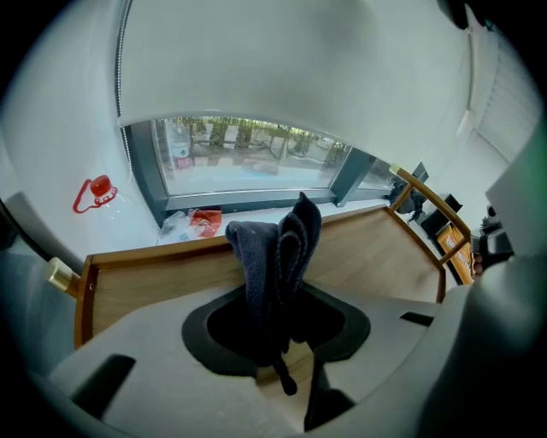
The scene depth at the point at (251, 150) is 52.8 cm.
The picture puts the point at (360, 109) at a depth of 28.7 cm.
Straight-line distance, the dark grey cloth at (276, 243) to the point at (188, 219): 45.3 cm.
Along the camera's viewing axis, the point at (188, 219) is 41.9 cm out.
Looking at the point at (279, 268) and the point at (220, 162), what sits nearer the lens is the point at (279, 268).
